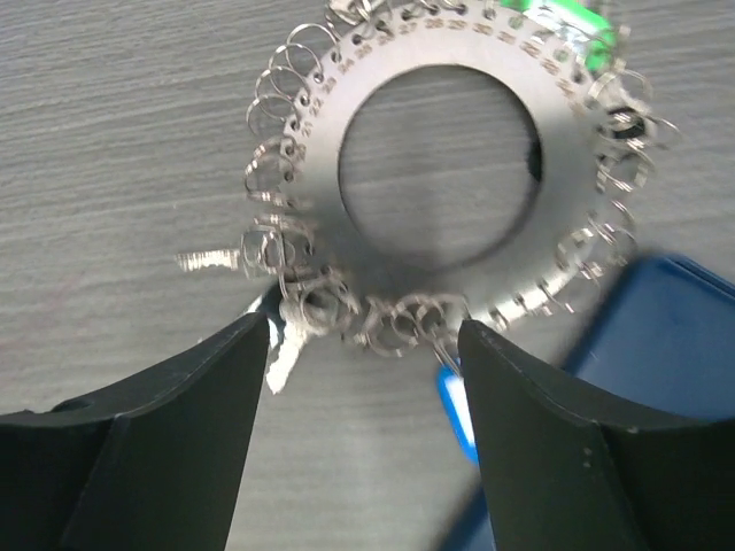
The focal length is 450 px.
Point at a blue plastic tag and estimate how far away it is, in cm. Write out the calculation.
Pixel: (456, 404)
Endpoints: (446, 367), (465, 454)
Apparent size = √((465 - 446)² + (454 - 367)²) = 89 px
Real size ≈ 4.1 cm
Depth = focal length · real size / apparent size = 450 · 4.1 / 89 = 20.7 cm
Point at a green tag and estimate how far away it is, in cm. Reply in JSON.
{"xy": [565, 23], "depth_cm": 18.5}
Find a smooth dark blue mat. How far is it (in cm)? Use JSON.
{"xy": [660, 333], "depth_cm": 18.8}
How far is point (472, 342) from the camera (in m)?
0.130
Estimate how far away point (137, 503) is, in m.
0.068
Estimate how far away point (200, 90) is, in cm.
20.4
